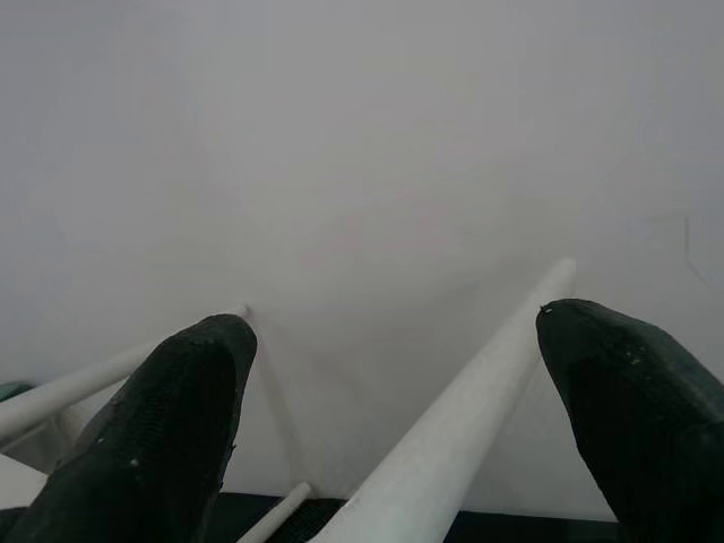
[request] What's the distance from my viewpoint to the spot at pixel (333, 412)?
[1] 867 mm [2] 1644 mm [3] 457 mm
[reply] [1] 867 mm
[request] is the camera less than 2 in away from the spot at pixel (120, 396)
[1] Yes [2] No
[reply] [2] No
